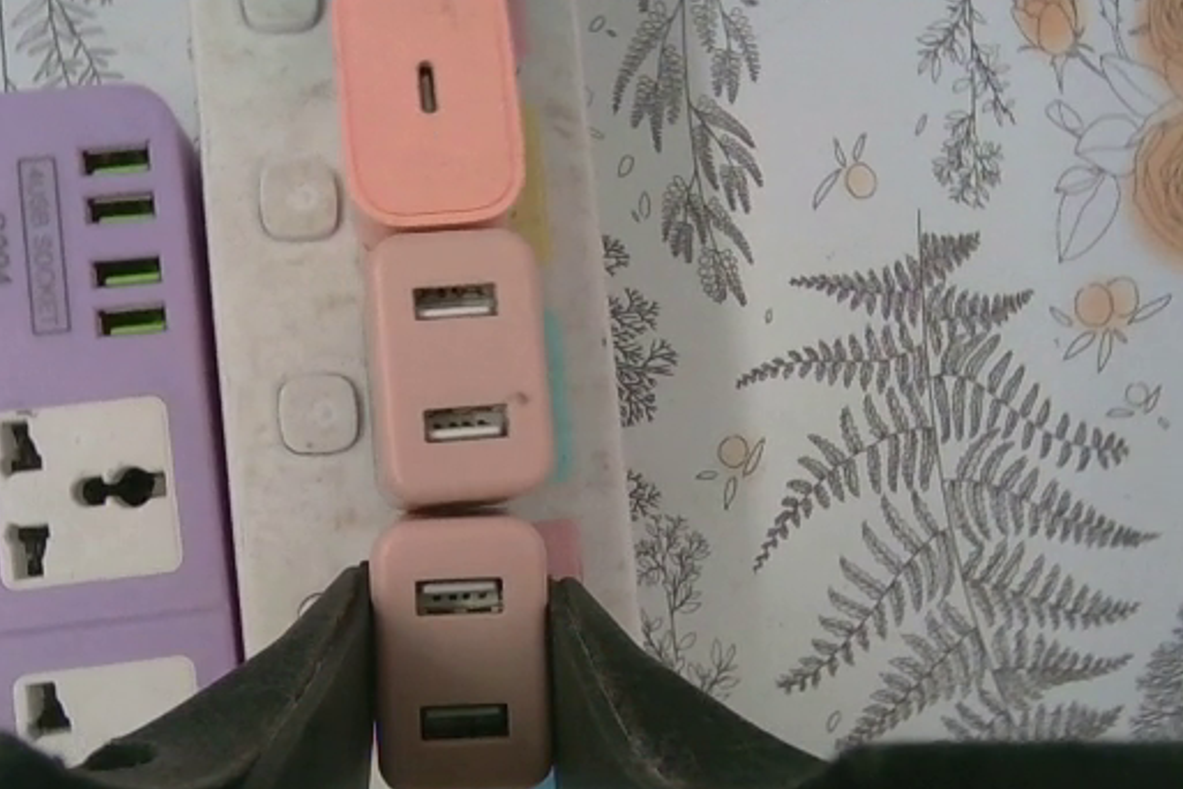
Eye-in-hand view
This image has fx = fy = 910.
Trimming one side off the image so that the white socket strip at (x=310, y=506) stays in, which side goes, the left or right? right
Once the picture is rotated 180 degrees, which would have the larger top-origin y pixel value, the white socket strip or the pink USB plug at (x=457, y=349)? the pink USB plug
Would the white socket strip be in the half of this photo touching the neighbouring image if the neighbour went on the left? yes
